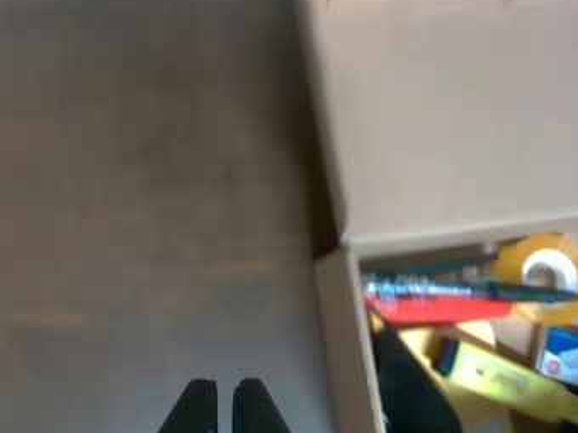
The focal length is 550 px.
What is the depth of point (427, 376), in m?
0.321
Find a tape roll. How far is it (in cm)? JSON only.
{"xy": [541, 255], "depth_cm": 34.2}
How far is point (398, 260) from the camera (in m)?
0.342
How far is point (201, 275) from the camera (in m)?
0.358
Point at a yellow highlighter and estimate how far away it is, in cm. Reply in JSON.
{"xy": [473, 367], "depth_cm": 32.1}
